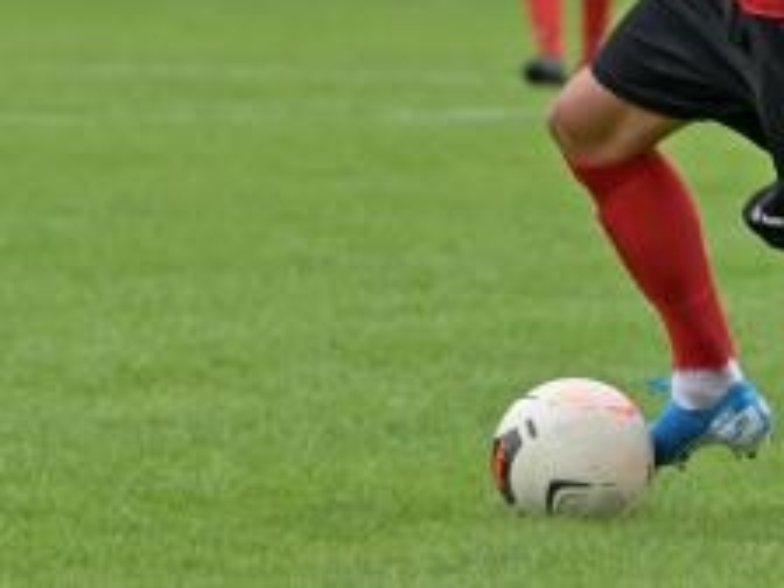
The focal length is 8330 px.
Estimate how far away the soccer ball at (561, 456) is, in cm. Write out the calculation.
Opposite edges: (490, 447), (652, 447)
Actual size ≈ 28.4 cm
Size in pixels = 652 - 490 = 162 px
Distance = focal length × actual size / size in pixels = 8330 × 28.4 / 162 = 1460.3 cm
